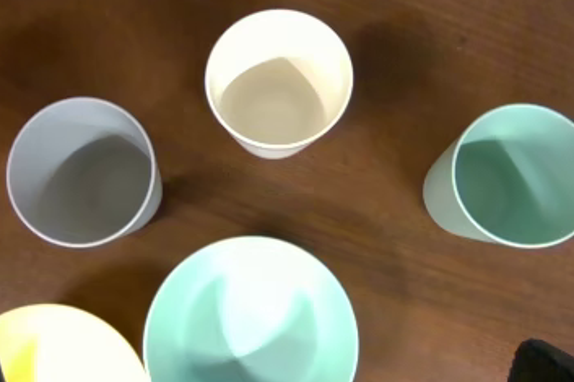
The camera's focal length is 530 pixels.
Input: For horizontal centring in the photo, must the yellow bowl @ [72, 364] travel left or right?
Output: Right
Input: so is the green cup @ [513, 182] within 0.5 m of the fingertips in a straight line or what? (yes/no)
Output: Yes
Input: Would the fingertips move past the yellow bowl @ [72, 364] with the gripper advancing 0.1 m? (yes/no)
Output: No
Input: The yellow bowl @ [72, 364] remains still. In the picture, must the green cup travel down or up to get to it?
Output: Down
